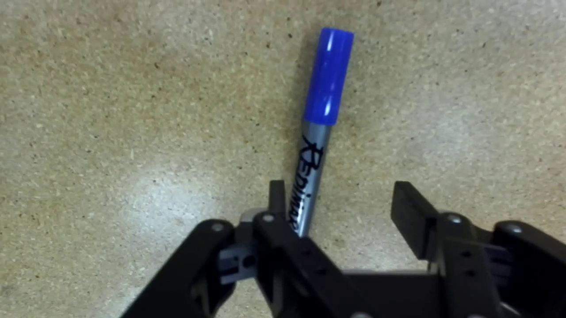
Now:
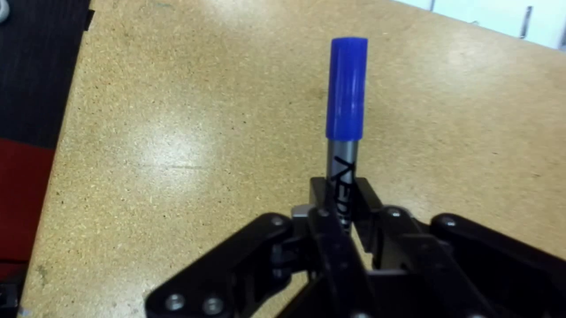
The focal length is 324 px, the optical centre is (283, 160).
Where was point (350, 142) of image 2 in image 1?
moved
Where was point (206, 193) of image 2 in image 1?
[223, 152]
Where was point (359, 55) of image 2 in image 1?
moved
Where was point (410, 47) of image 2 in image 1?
out of view
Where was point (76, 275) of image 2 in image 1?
[42, 244]
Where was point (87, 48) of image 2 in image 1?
out of view
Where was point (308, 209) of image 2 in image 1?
on the gripper
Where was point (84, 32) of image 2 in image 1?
out of view
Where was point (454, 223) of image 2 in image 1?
on the gripper
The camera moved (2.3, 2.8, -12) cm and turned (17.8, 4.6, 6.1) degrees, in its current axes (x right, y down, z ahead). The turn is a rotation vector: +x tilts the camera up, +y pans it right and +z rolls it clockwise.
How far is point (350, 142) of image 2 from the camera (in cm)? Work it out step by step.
Same point in image 1: it moved, so can't triangulate
Depth by eye ≈ 16.1 cm
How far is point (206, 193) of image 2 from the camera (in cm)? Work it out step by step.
Same point in image 1: (223, 152)
Lens distortion: small
Corrected for the turn = (223, 152) rotated by (-17.8, -4.6, -6.1) degrees = (197, 264)
Shift in y = 264 − 193 = 71 px
Pixels from centre = 264 − 160 = 104 px
Depth = (focal length × move down − pixels from centre × move ahead) ÷ shift = (324 × 2.8 − 104 × (-12)) ÷ 71 = (907.2 − (-1248)) ÷ 71 = 2155.2 ÷ 71 = 30.4 cm
